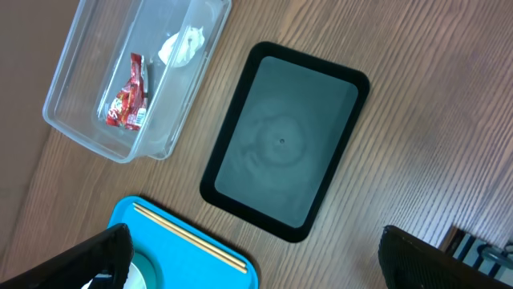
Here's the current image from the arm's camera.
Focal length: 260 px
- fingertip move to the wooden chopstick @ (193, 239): left: 11.0 cm / down: 27.6 cm / forward: 27.7 cm
